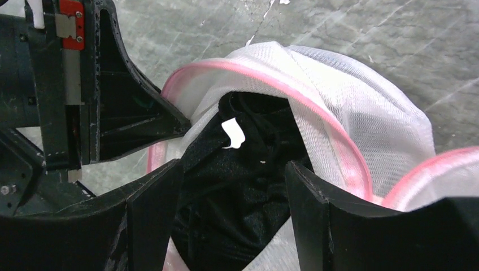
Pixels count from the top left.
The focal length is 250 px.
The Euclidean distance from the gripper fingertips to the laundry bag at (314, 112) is 56 mm.
